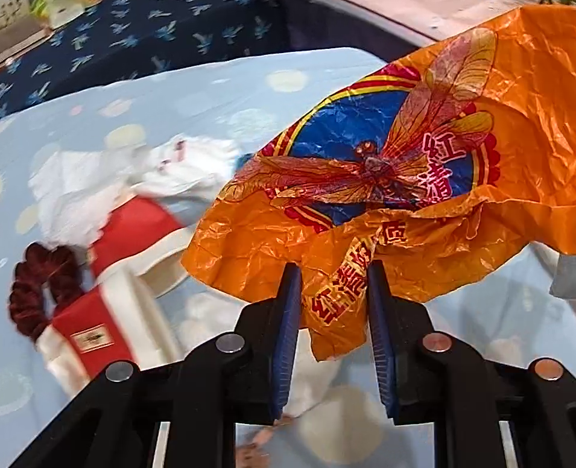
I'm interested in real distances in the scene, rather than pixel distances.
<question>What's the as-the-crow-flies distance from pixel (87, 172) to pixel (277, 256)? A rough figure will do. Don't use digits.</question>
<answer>twenty-seven centimetres</answer>
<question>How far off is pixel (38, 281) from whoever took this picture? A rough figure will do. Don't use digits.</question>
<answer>twenty-five centimetres</answer>
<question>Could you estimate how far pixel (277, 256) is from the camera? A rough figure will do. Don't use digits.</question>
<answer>thirteen centimetres</answer>
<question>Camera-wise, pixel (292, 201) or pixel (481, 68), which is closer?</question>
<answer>pixel (481, 68)</answer>
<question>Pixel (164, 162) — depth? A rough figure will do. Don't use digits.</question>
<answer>thirty-one centimetres</answer>
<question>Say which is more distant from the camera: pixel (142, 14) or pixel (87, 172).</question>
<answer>pixel (142, 14)</answer>
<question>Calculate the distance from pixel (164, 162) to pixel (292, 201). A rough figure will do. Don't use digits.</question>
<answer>twenty-two centimetres</answer>
